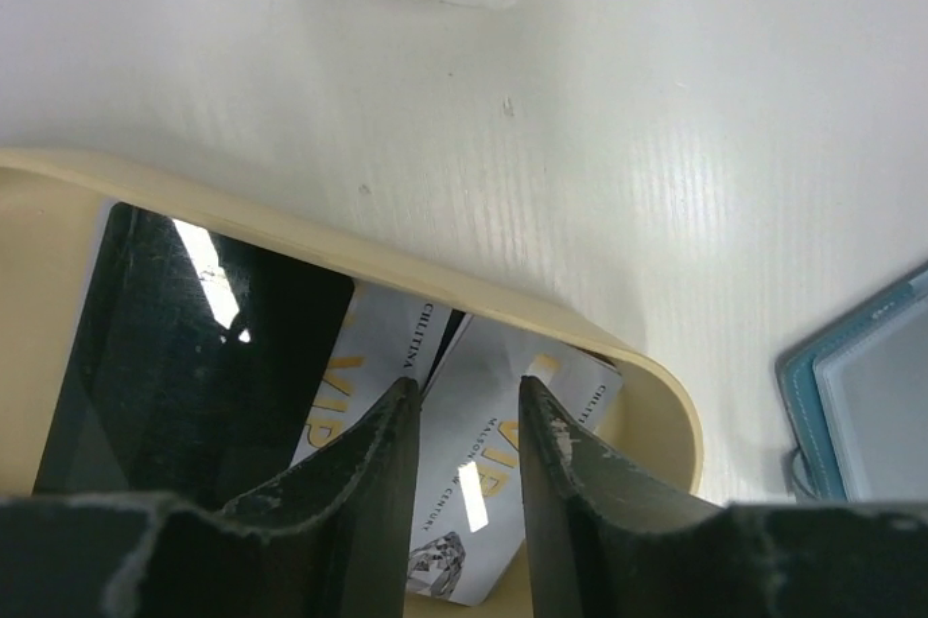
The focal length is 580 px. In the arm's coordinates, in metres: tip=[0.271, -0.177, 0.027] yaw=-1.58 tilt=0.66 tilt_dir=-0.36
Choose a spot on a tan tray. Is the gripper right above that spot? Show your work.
Tan tray: at (0, 206)
Spot straight below the gripper: (463, 382)
Offset right in the image ≈ -0.098 m
Offset up in the image ≈ 0.048 m
Image right, in the arm's axes = (cos(yaw), sin(yaw)) = (cos(-1.58), sin(-1.58)) = (-0.009, -1.000)
Image up, in the arm's axes = (-sin(yaw), cos(yaw)) = (1.000, -0.009)
Move = offset right × image right + offset up × image up = -0.098 × (-0.009, -1.000) + 0.048 × (1.000, -0.009) = (0.049, 0.098) m
New position = tip + move = (0.271, -0.177) + (0.049, 0.098) = (0.320, -0.079) m
Length of the move = √(0.049² + 0.098²) = 0.110 m
Lined up (within 0.02 m)? 0.110 ≥ 0.02, so no
